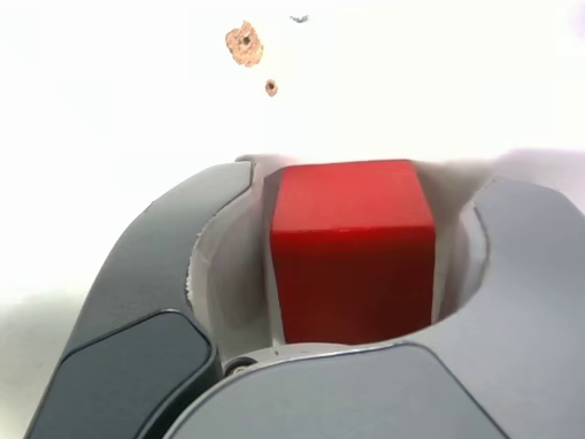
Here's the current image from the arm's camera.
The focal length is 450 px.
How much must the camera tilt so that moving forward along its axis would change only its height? 30 degrees
